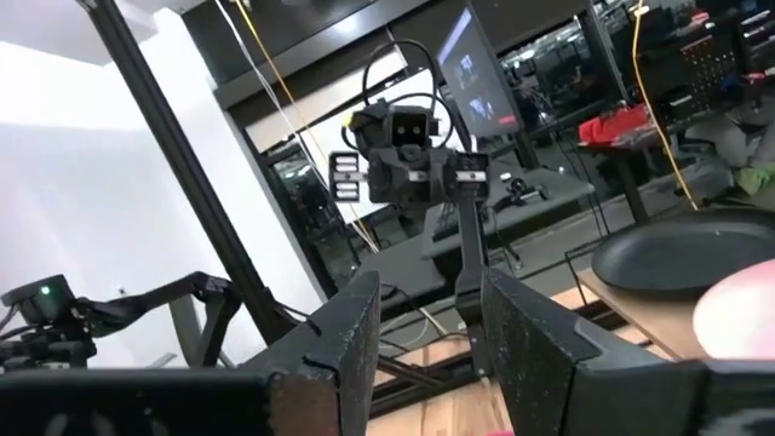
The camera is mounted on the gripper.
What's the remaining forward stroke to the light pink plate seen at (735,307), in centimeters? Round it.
Approximately 19 cm.

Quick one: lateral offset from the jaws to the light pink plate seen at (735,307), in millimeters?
278 mm to the right.

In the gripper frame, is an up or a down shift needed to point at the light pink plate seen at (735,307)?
Down.

